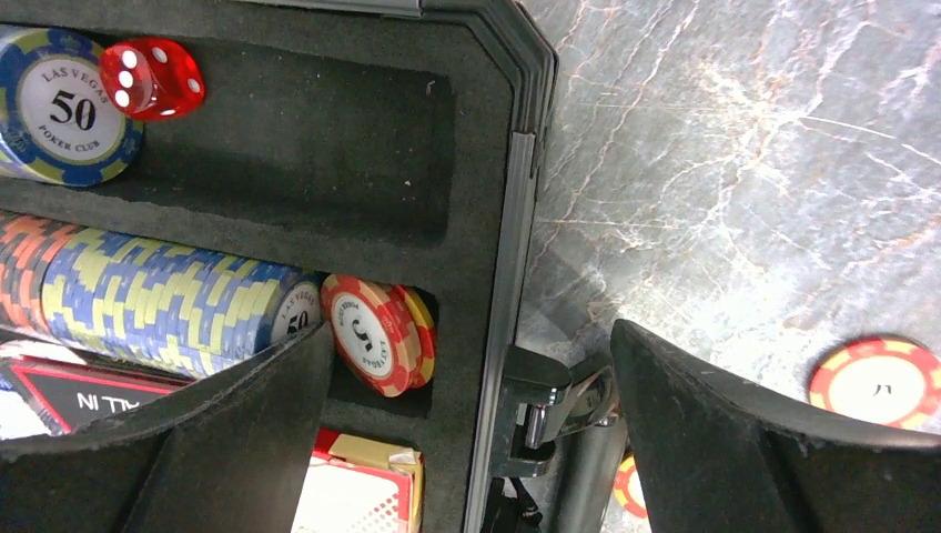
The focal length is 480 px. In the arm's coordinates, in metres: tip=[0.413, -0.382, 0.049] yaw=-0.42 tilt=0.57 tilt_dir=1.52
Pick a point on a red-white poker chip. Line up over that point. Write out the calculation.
Red-white poker chip: pixel (367, 315)
Where the gripper would land: (471, 328)
Offset right in the image ≈ -0.024 m
Offset up in the image ≈ 0.011 m
Image right, in the arm's axes = (cos(yaw), sin(yaw)) = (cos(-0.42), sin(-0.42)) = (0.913, -0.408)
Image up, in the arm's axes = (-sin(yaw), cos(yaw)) = (0.408, 0.913)
Move = offset right × image right + offset up × image up = -0.024 × (0.913, -0.408) + 0.011 × (0.408, 0.913) = (-0.017, 0.020) m
Goal = tip + move = (0.413, -0.382) + (-0.017, 0.020) = (0.396, -0.362) m
Distance to move = √((-0.017)² + 0.020²) = 0.026 m
Lined up before moving (within 0.02 m)? 0.026 ≥ 0.02, so no
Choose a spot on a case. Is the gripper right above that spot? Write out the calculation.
Case: pixel (351, 163)
Where the gripper would land: (471, 328)
Offset right in the image ≈ -0.035 m
Offset up in the image ≈ 0.049 m
Image right, in the arm's axes = (cos(yaw), sin(yaw)) = (cos(-0.42), sin(-0.42)) = (0.913, -0.408)
Image up, in the arm's axes = (-sin(yaw), cos(yaw)) = (0.408, 0.913)
Move = offset right × image right + offset up × image up = -0.035 × (0.913, -0.408) + 0.049 × (0.408, 0.913) = (-0.012, 0.059) m
Goal = tip + move = (0.413, -0.382) + (-0.012, 0.059) = (0.401, -0.323) m
Distance to move = √((-0.012)² + 0.059²) = 0.060 m
Lined up (within 0.02 m)? 0.060 ≥ 0.02, so no
